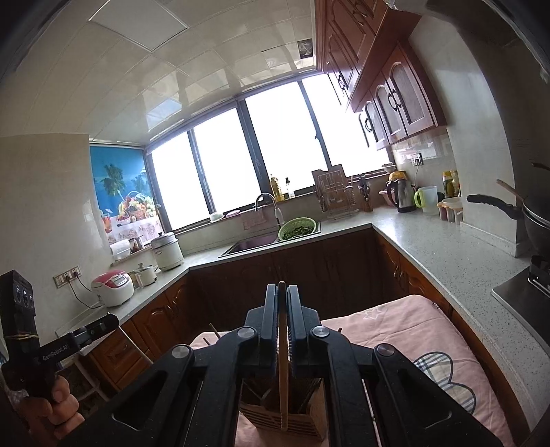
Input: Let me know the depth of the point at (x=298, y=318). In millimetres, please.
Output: 79 millimetres
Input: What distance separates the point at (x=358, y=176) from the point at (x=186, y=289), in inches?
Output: 68.0 inches
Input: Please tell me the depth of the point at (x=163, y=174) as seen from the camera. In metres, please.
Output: 2.066 metres
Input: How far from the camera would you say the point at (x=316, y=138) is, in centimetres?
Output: 185.7 centimetres
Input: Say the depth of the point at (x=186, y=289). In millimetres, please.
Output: 1476 millimetres
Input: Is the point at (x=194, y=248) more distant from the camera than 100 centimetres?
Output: Yes
